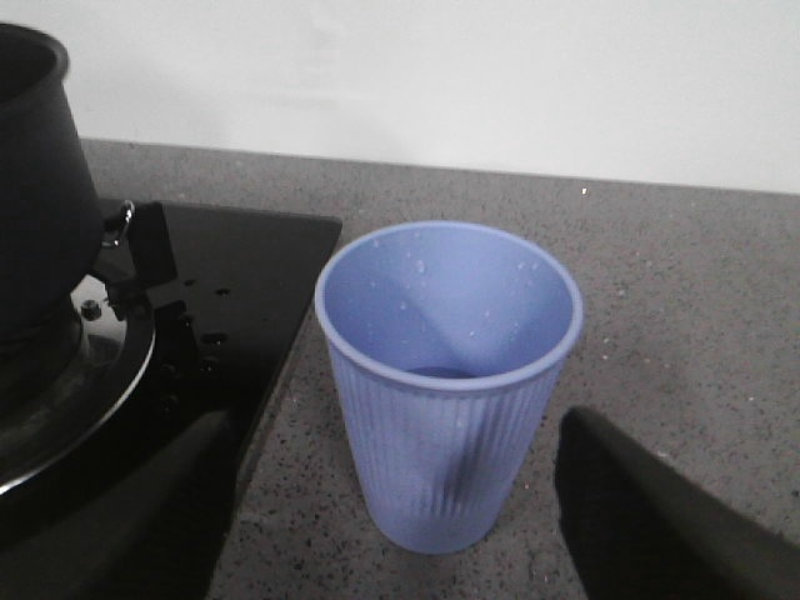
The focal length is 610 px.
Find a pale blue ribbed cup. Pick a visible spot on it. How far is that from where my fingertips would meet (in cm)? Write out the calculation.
Where the fingertips would meet: pixel (408, 453), depth ≈ 11.7 cm
Pale blue ribbed cup: pixel (451, 319), depth ≈ 24.1 cm
Forward = object depth - fingertip depth = 24.1 - 11.7 = 12.4 cm
Right of the fingertips ≈ 1.8 cm
Down from the fingertips ≈ -1.9 cm
Total distance = √(forward² + right² + down²) = √(12.4² + 1.8² + (-1.9)²) = 12.7 cm
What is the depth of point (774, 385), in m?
0.308
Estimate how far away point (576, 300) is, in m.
0.188
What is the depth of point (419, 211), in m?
0.432
